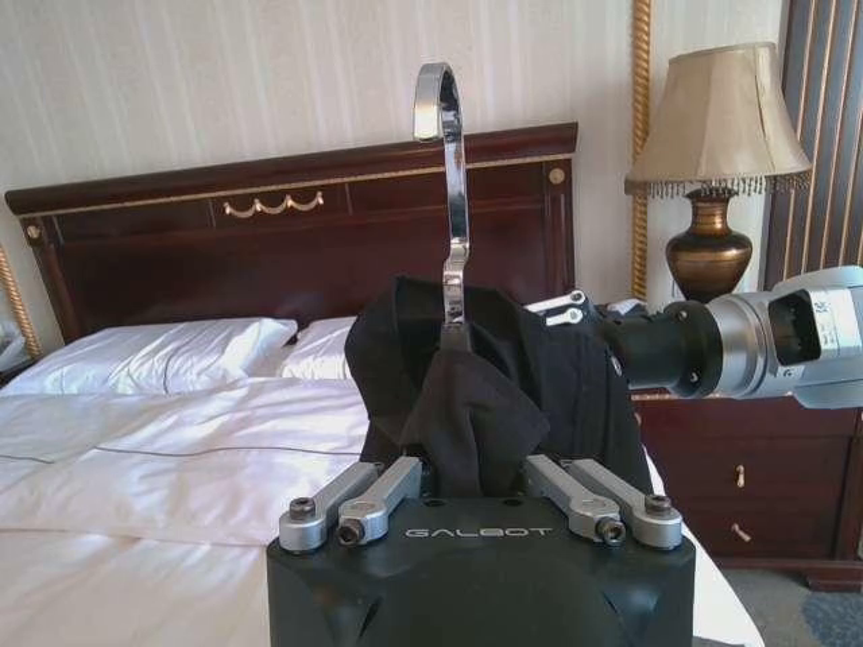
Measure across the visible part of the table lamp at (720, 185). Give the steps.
Real span: about 55.7 cm
Opposite edges: (681, 56), (745, 269)
Span in pixels = sqrt((745 - 681)^2 + (269 - 56)^2) = 222 px
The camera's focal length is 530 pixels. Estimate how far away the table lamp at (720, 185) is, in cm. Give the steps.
Depth = focal length * real span / span in pixels = 530 * 55.7 / 222 = 133.0 cm
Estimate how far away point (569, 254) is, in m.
1.678
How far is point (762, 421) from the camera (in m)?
1.230
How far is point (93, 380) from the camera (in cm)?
159.0
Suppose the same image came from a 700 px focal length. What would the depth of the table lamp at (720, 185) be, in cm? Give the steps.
Depth = focal length * real span / span in pixels = 700 * 55.7 / 222 = 175.6 cm
